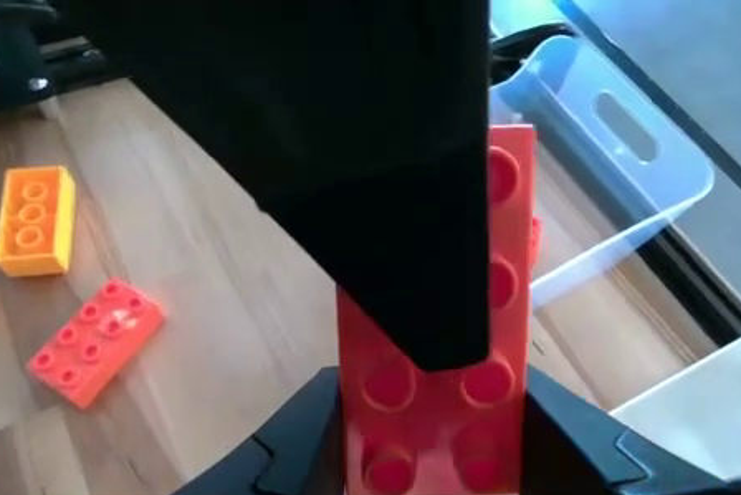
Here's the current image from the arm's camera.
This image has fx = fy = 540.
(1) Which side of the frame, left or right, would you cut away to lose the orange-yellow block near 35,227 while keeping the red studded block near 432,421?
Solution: Left
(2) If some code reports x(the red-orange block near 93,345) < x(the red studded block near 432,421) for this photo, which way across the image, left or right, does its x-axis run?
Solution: Right
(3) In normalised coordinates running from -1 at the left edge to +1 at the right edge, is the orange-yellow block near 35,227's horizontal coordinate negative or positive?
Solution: Negative
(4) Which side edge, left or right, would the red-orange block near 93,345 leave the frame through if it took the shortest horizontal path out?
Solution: Left
